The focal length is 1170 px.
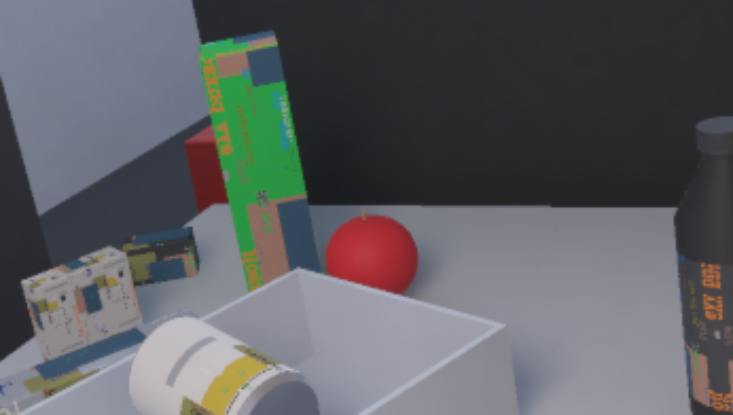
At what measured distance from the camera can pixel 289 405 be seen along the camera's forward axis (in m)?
0.707

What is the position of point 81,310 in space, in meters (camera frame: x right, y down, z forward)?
(-0.239, 0.086, 0.964)

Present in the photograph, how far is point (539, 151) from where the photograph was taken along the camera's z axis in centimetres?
118.5

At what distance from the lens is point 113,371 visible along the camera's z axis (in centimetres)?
78.4

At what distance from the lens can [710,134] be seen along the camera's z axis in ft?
2.286

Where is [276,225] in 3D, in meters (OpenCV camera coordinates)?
(-0.079, 0.016, 1.023)

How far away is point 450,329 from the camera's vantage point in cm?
79.1

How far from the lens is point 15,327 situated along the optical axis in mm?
1405

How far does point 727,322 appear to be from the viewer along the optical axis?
719mm

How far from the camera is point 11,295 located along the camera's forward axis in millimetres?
1398
